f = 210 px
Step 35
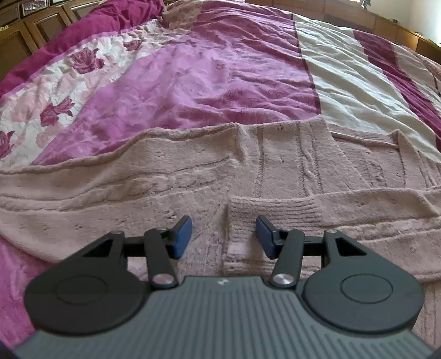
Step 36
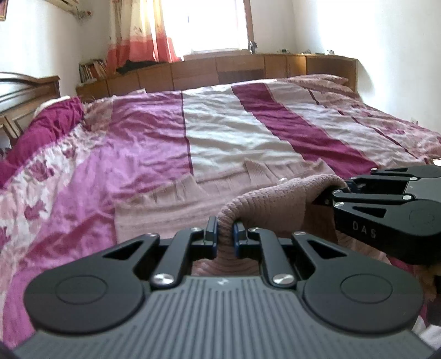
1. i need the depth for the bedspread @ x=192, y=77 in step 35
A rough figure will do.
~14 inches.
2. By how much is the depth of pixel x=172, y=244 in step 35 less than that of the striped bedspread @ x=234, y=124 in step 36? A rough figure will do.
27 inches.
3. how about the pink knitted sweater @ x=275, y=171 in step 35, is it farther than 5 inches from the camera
Yep.
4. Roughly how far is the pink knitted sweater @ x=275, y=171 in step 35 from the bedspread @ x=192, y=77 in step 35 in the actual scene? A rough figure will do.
~10 inches.
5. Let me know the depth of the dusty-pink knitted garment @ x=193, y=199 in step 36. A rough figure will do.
~17 inches.
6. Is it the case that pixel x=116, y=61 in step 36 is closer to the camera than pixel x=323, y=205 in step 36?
Nope.
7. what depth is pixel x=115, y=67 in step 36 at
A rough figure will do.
~81 inches.
